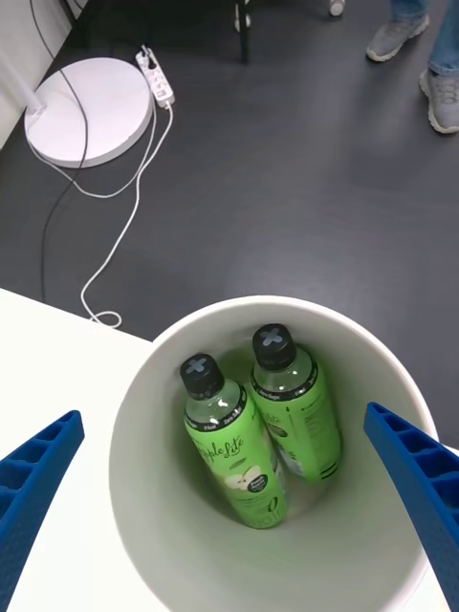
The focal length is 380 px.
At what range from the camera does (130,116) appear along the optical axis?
1525mm

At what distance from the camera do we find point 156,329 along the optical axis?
124.6 centimetres

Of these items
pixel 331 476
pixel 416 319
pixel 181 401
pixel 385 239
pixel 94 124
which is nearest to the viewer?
pixel 181 401

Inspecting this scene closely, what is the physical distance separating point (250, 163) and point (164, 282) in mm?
571

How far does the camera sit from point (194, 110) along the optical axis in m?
1.567

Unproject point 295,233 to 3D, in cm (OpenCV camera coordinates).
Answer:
(24.1, -26.1, 130.2)

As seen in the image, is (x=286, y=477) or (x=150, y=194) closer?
(x=286, y=477)

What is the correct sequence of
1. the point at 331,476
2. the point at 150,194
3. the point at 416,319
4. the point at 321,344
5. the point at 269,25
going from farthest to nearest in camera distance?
the point at 269,25, the point at 150,194, the point at 416,319, the point at 331,476, the point at 321,344

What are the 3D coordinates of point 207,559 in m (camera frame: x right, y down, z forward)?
(-0.014, 0.190, 0.282)

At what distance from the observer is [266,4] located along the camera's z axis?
1740mm

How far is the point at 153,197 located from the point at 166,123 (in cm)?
37.3

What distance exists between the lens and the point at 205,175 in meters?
1.439

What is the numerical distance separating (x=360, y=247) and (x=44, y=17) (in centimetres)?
168.8

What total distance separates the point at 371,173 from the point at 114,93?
1.110 metres

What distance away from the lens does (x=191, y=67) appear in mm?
1659

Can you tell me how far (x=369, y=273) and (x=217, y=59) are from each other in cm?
119.9

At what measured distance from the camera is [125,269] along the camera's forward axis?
133.8 cm

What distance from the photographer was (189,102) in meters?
1.586

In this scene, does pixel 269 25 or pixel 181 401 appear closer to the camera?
pixel 181 401

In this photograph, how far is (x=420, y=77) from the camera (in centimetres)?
147.1

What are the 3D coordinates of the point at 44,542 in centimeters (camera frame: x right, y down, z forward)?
(-21.4, 27.6, 43.9)

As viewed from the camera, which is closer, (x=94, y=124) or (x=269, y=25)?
(x=94, y=124)

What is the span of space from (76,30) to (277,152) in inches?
50.22
